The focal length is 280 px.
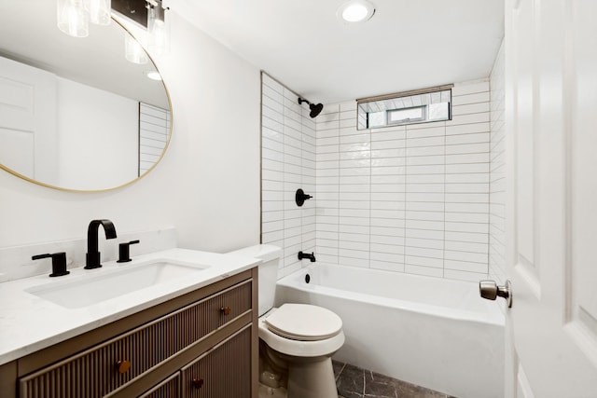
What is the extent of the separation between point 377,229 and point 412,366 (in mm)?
1275

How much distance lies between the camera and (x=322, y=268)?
2.96 metres

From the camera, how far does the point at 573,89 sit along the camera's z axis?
14.5 inches

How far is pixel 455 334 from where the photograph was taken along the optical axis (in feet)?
5.71

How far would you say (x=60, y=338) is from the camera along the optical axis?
59cm

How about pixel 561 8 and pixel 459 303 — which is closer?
pixel 561 8

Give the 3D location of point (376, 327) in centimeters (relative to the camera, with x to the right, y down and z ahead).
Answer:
(55, 91, 196)

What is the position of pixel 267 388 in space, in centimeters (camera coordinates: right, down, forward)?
(-20, 119, 174)

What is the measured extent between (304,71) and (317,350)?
2.03 metres

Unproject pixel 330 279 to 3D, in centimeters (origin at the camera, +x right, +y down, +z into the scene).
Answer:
(34, 86, 296)

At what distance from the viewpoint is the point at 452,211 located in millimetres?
2504

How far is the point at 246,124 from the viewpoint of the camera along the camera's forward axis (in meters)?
2.09

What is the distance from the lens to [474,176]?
2.42m

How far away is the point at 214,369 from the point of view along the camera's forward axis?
3.26ft

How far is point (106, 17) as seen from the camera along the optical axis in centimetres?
115

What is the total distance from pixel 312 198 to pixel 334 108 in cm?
102

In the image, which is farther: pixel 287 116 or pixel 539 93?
pixel 287 116

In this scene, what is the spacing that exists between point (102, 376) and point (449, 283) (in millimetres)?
2575

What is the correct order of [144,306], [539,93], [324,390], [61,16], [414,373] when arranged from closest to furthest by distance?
1. [539,93]
2. [144,306]
3. [61,16]
4. [324,390]
5. [414,373]

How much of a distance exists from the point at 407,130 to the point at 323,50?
121cm

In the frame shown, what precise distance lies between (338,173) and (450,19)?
5.56 ft

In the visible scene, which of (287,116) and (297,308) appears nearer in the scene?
(297,308)

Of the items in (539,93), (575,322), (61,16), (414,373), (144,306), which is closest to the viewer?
(575,322)
